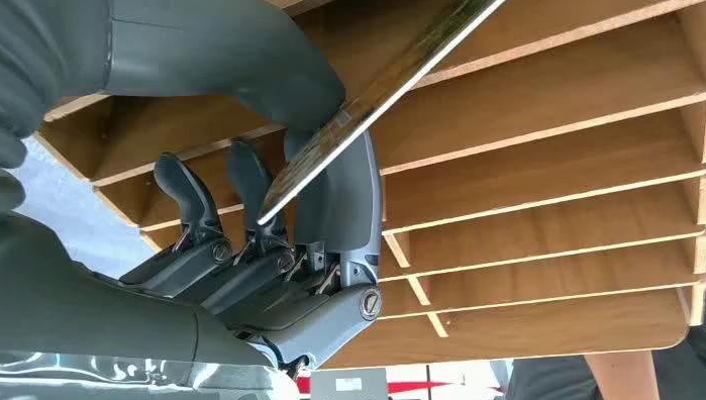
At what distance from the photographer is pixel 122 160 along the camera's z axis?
18.4 centimetres

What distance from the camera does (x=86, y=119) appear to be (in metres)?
0.189

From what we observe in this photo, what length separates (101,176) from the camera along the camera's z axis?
0.608ft

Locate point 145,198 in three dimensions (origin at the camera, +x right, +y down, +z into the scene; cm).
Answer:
(-9.4, -0.1, 20.6)

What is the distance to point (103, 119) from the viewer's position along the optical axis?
197 millimetres

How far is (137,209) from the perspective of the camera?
0.203 metres

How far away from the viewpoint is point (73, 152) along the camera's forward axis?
0.182 m

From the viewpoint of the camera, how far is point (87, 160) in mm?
186

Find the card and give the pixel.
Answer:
(392, 78)

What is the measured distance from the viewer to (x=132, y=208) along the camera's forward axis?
200 millimetres
